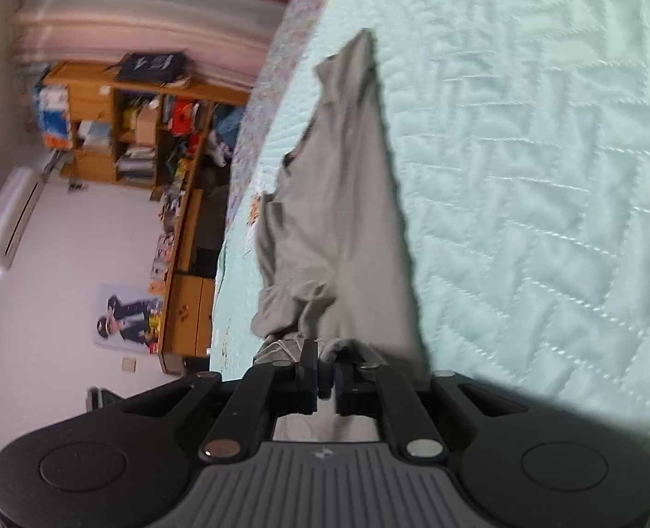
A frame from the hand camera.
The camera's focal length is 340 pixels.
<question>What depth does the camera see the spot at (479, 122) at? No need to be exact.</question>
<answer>roughly 0.12 metres</answer>
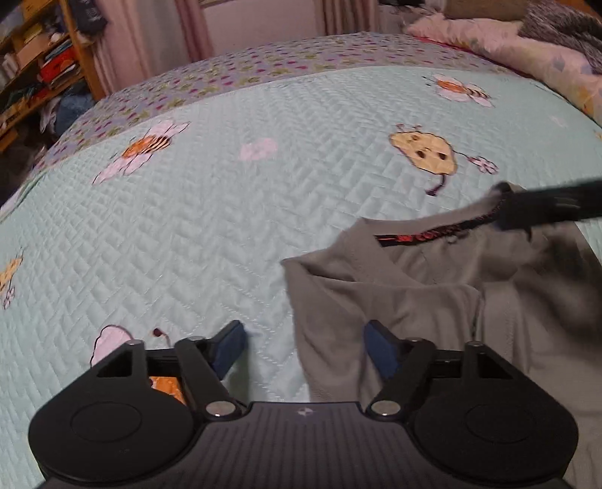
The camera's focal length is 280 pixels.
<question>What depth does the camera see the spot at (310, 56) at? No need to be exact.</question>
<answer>roughly 0.65 metres</answer>
